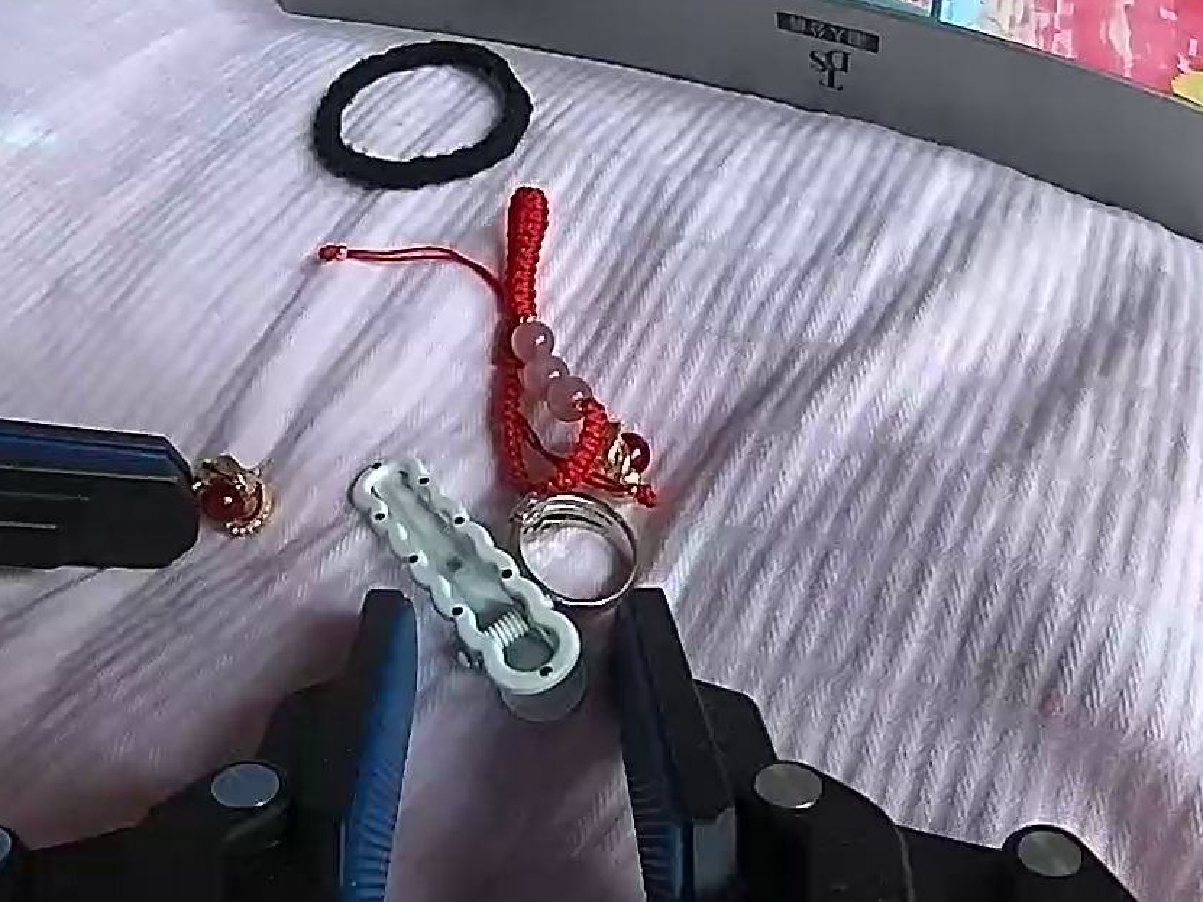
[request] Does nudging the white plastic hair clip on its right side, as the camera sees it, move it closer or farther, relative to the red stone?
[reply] Closer
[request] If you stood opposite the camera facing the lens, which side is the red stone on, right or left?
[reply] Right
